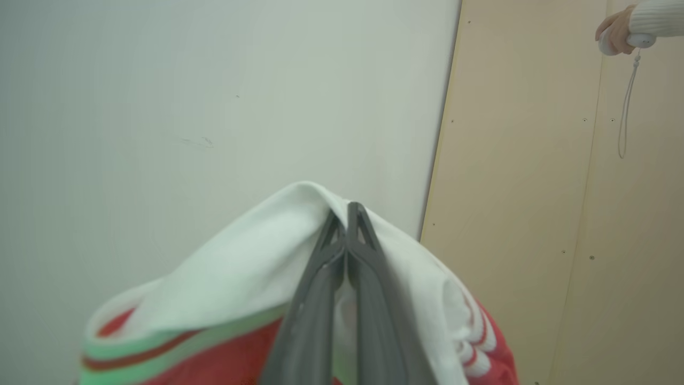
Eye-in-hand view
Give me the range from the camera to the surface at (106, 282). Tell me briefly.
About 411 millimeters from the camera.
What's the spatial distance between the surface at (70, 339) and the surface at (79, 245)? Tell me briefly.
Close to 161 millimeters.
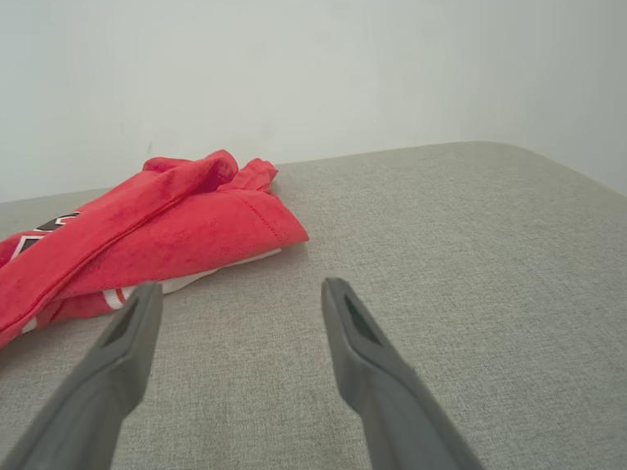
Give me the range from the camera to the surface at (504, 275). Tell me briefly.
About 275 millimeters from the camera.
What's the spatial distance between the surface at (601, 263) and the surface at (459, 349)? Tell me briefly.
Close to 137 millimeters.
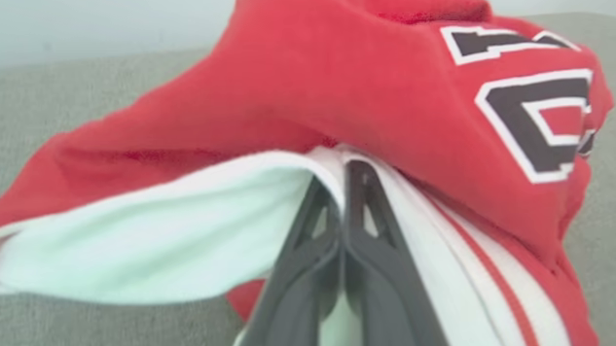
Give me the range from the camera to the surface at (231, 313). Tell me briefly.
About 188 millimeters from the camera.
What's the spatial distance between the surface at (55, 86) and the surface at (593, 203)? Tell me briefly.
Close to 304 millimeters.
